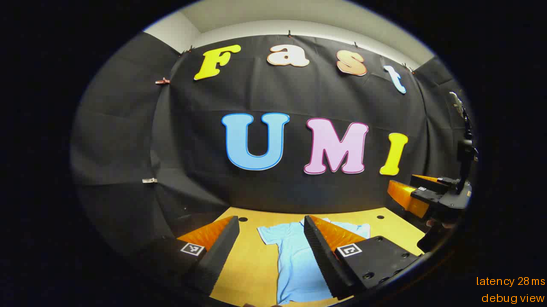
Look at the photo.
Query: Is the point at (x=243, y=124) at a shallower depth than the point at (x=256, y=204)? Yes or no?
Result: yes
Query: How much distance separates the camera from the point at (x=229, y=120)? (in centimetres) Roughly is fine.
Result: 67 cm
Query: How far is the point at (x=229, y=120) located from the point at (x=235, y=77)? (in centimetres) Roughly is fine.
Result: 30 cm
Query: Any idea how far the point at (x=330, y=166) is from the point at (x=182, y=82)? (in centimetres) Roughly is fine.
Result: 114 cm
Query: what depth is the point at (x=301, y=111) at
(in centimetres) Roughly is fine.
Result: 65 cm
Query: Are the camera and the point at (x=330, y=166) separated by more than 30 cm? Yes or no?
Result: yes
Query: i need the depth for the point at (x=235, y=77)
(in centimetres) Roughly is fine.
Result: 65 cm
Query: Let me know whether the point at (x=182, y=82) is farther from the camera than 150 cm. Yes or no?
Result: no
